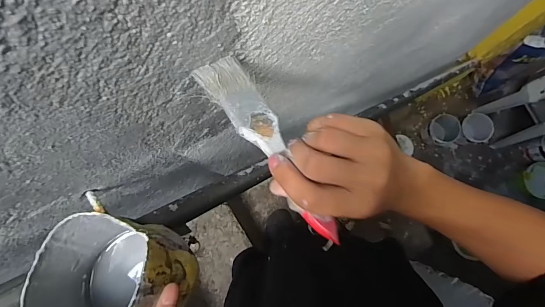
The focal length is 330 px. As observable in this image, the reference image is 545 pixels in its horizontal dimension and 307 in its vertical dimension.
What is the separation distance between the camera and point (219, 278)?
3.799 ft

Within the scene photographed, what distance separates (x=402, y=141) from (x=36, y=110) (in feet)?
6.703

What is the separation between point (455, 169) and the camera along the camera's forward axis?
201.7cm

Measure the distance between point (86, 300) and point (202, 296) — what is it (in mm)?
913

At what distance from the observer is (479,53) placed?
50.97 inches

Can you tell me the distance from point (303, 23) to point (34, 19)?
0.727 feet

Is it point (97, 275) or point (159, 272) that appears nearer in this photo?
point (159, 272)

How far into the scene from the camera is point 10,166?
0.800 ft

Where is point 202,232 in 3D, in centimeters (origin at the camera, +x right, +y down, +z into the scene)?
(-25.5, 28.5, 118.5)

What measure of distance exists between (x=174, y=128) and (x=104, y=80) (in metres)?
0.145

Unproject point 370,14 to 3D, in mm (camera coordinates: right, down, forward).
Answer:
(117, -166, 389)

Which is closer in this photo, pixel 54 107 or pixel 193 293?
pixel 54 107

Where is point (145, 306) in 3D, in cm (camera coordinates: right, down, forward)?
(-8.7, 10.5, 22.3)

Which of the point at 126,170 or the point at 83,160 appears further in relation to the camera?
the point at 126,170

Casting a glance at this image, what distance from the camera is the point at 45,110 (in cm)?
21.0

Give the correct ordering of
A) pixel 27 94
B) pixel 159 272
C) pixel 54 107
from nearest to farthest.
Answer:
pixel 27 94 < pixel 54 107 < pixel 159 272

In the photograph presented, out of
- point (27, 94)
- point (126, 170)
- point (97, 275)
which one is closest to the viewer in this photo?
point (27, 94)

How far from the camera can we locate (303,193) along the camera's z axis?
229 mm

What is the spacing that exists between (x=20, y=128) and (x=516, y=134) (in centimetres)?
231.4

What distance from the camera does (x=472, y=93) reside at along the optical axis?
1983 mm

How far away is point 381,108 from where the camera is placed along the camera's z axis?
754 mm

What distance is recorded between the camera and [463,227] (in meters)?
0.304

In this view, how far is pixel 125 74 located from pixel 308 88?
34.4 cm
